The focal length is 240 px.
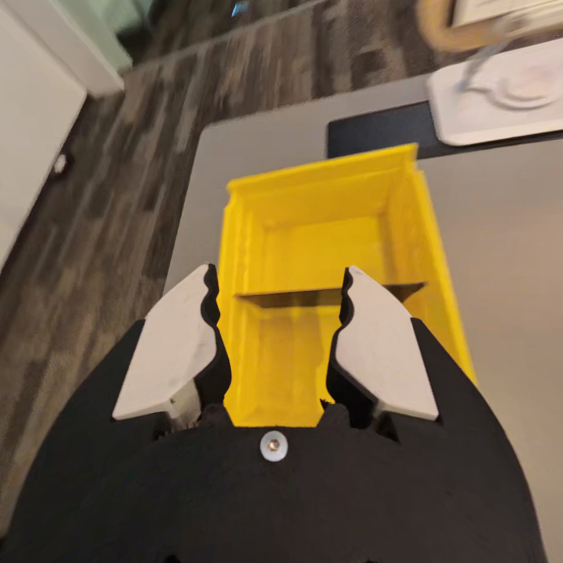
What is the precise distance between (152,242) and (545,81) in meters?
1.65

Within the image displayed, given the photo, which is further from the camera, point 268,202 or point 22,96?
point 22,96

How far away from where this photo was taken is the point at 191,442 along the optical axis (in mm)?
51

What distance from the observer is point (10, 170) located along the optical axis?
6.032ft

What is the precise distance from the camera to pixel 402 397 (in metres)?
0.06

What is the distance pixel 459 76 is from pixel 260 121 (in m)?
0.34

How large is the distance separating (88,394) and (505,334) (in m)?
0.35

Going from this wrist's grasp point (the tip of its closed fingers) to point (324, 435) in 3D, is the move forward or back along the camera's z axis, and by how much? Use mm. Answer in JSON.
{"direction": "back", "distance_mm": 92}

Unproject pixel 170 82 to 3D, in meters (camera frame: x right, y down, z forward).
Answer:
(-0.994, -1.779, 2.115)

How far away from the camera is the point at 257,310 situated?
32.6 centimetres

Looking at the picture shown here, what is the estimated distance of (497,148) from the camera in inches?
12.69

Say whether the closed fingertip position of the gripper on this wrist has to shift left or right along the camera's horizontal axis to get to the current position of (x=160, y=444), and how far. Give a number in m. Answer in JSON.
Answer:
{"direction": "left", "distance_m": 0.025}

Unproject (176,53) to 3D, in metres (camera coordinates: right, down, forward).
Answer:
(-1.013, -2.206, 2.283)

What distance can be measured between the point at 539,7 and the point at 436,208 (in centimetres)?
17.9

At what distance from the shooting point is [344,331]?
83 mm

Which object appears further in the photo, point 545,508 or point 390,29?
point 390,29

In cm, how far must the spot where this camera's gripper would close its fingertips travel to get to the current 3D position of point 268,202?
20.6

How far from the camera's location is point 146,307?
132.9 centimetres

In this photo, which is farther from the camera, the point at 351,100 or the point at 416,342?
the point at 351,100

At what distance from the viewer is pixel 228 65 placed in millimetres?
1930

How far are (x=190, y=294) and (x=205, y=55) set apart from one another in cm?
291.6

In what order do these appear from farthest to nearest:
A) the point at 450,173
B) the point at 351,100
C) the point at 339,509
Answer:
the point at 351,100 → the point at 450,173 → the point at 339,509

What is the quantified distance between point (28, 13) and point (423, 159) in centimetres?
332.1

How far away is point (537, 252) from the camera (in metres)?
0.27

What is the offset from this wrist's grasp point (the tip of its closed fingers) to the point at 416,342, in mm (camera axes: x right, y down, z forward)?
(45, 29, -65)

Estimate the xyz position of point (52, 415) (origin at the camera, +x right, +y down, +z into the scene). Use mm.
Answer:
(-1221, 718, 1262)

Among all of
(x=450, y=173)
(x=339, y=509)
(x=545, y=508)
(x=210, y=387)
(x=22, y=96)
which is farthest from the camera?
(x=22, y=96)
